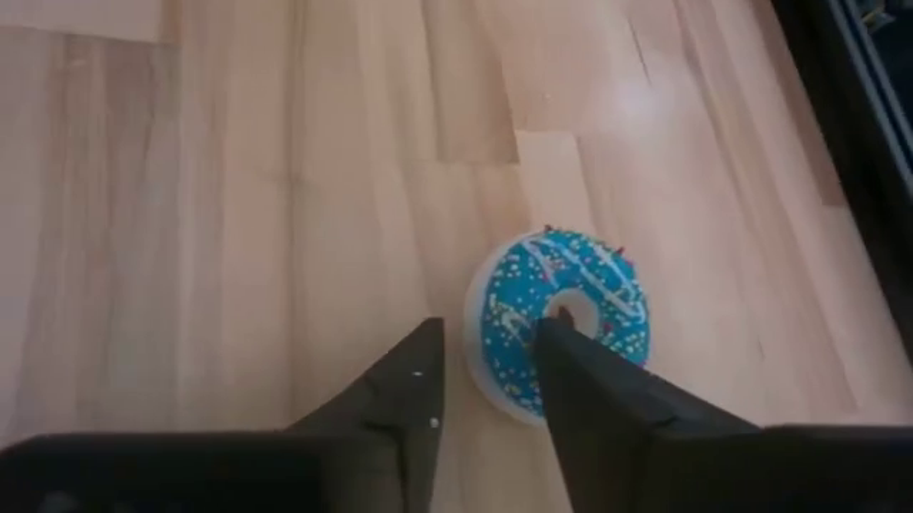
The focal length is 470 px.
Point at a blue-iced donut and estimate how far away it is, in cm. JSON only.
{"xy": [552, 275], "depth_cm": 10.9}
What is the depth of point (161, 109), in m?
0.114
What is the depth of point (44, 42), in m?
0.109
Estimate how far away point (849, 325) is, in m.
0.177
